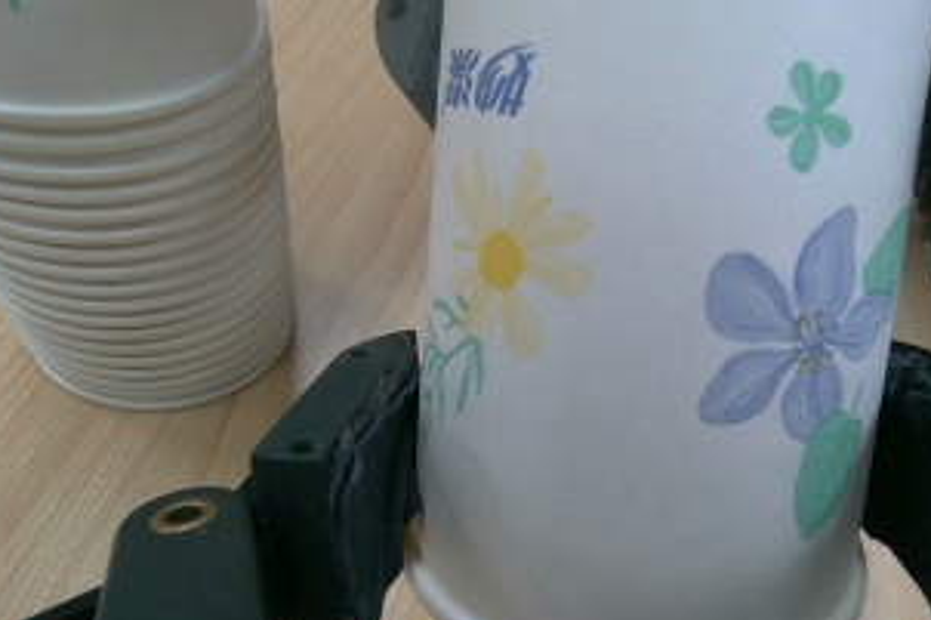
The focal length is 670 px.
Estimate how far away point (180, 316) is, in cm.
15.8
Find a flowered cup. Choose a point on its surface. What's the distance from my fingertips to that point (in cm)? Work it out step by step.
Where the fingertips would meet: at (624, 408), depth: about 11.2 cm
Flowered cup: at (679, 143), depth: about 6.3 cm
Forward = object depth - fingertip depth = 6.3 - 11.2 = -4.9 cm
Right of the fingertips: about 0.1 cm
Down from the fingertips: about -2.8 cm
Distance = sqrt(forward^2 + right^2 + down^2) = sqrt((-4.9)^2 + 0.1^2 + (-2.8)^2) = 5.6 cm
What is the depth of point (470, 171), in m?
0.073
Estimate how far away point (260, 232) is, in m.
0.162
